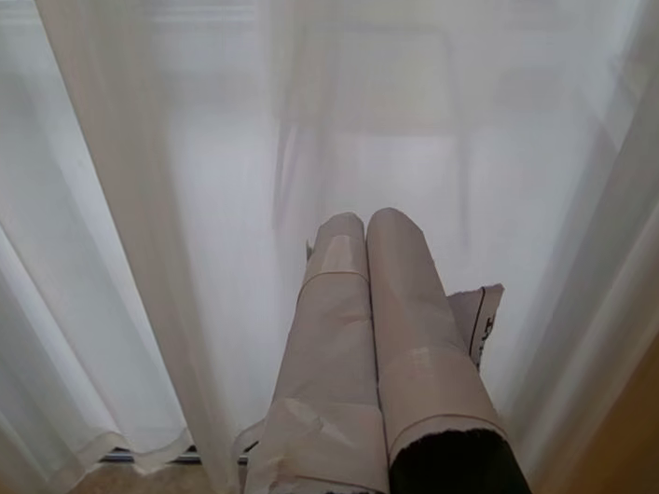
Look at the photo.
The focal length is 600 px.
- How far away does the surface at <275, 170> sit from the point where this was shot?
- 696 millimetres
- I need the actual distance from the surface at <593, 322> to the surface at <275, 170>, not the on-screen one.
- 478 millimetres
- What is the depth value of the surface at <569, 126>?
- 710 millimetres
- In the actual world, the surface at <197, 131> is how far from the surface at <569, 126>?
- 426 millimetres
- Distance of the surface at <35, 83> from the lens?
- 588 millimetres
